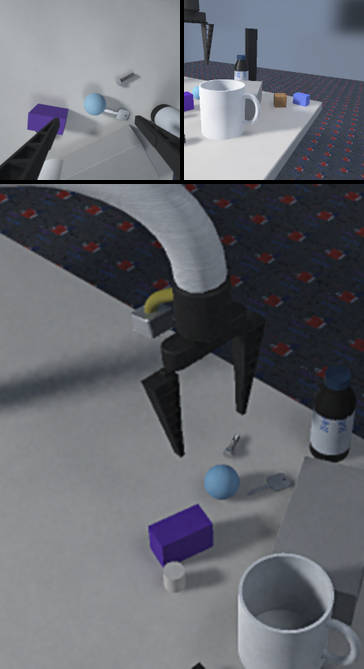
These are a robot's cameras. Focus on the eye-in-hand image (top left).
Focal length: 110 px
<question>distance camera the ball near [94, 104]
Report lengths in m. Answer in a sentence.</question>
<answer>The ball near [94, 104] sits 0.189 m from the camera.</answer>
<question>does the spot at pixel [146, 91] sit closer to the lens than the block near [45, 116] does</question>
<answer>no</answer>
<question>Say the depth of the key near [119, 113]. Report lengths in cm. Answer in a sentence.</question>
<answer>The distance from the camera to the key near [119, 113] is 24.0 cm.</answer>
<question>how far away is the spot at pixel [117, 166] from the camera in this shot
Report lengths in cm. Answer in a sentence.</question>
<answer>From where the picture was taken, the spot at pixel [117, 166] is about 20.7 cm away.</answer>
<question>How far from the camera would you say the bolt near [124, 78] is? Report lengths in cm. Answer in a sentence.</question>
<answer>The bolt near [124, 78] sits 21.4 cm from the camera.</answer>
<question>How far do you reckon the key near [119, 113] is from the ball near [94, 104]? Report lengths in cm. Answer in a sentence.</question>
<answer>The ball near [94, 104] lies at a distance from the key near [119, 113] of about 8.0 cm.</answer>
